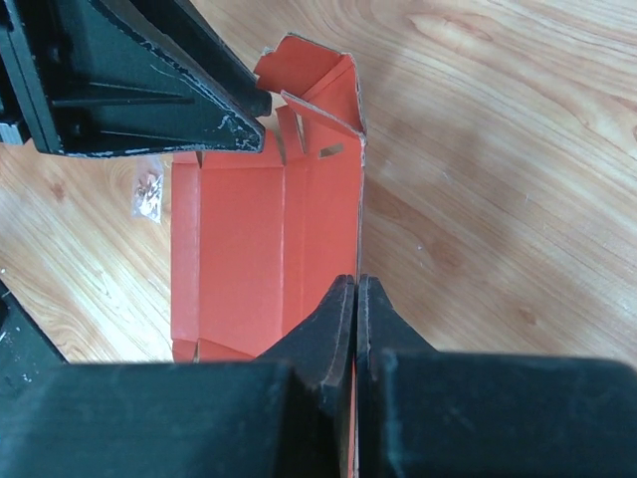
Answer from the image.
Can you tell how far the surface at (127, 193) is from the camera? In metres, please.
0.334 metres
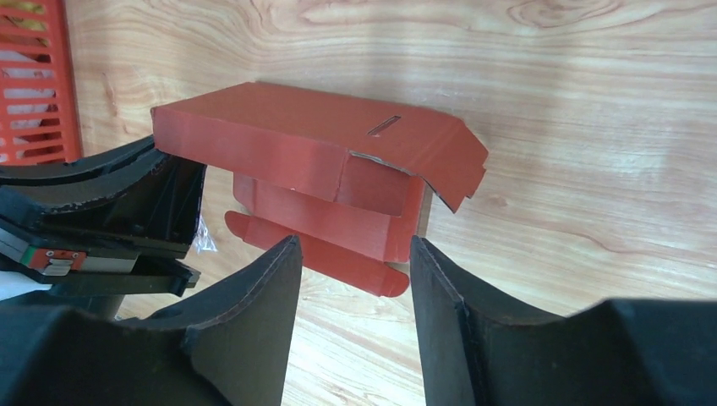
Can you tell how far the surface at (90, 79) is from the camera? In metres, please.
0.361 metres
